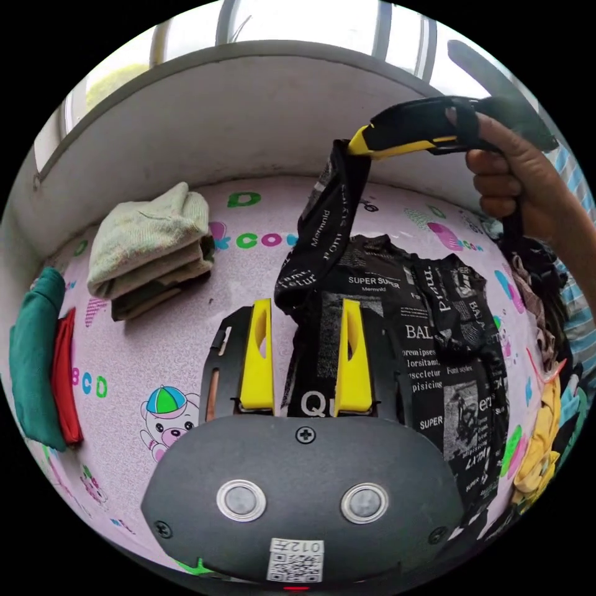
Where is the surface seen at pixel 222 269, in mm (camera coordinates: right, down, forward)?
(-150, -67, 320)

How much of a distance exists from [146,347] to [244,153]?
591mm

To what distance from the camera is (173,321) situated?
267 mm

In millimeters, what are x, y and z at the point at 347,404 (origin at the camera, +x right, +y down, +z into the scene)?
(20, 41, 64)

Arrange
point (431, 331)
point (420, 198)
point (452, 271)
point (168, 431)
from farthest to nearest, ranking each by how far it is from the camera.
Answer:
point (420, 198)
point (452, 271)
point (431, 331)
point (168, 431)

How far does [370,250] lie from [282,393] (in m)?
0.33

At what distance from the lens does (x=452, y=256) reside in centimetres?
38.3

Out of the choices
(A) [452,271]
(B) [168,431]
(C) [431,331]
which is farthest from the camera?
(A) [452,271]

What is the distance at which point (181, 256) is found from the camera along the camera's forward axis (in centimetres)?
23.8

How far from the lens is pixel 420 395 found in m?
0.23

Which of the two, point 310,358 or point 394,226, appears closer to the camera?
point 310,358

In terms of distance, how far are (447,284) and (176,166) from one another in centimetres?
86.2

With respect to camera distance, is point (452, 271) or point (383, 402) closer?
point (383, 402)

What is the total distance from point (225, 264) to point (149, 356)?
0.745 ft

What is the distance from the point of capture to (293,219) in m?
0.40

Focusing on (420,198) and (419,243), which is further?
(420,198)

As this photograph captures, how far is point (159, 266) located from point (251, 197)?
13.06 inches

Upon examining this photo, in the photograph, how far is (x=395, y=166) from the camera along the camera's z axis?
1.641 ft

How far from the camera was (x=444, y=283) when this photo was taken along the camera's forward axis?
33.7 cm

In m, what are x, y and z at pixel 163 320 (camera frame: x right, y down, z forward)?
(-0.253, 0.031, 0.267)

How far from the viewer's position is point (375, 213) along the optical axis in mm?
446

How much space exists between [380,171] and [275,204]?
468mm

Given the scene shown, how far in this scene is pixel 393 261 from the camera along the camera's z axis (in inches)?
14.14
